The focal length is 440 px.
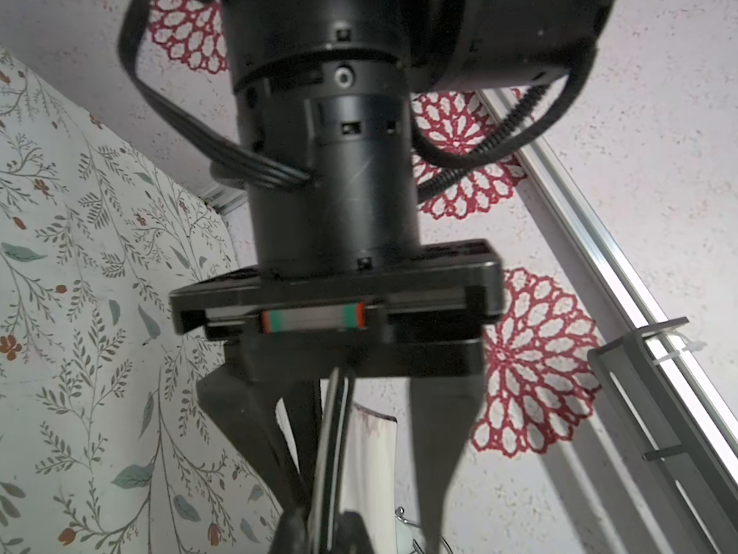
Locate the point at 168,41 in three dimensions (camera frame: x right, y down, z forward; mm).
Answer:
(-231, -250, 484)

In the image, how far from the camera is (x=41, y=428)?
23.5 cm

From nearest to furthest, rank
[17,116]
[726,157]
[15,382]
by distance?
[15,382], [17,116], [726,157]

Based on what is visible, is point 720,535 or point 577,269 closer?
point 720,535

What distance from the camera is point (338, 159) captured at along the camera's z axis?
130 millimetres

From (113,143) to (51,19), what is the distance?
123 mm

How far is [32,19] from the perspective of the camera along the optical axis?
40.8 cm

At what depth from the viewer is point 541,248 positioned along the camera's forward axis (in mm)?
561

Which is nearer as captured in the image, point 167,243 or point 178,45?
point 167,243

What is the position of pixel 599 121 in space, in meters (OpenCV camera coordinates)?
(0.281, -0.179, 0.586)

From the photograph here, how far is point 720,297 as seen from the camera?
49.6cm

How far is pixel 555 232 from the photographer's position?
560 millimetres

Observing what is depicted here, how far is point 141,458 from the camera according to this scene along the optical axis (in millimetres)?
297

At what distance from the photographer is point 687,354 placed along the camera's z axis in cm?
45.5

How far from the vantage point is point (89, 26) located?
43.6 cm

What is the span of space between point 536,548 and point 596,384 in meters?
0.17

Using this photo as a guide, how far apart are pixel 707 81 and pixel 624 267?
9.73 inches

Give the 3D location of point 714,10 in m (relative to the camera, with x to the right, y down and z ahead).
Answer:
(0.411, -0.298, 0.587)

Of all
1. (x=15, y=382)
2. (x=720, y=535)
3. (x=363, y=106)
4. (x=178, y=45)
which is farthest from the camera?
(x=178, y=45)

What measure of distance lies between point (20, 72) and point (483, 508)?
1.990ft

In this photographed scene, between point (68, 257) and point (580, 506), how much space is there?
1.747 ft

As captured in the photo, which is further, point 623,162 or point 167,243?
point 623,162
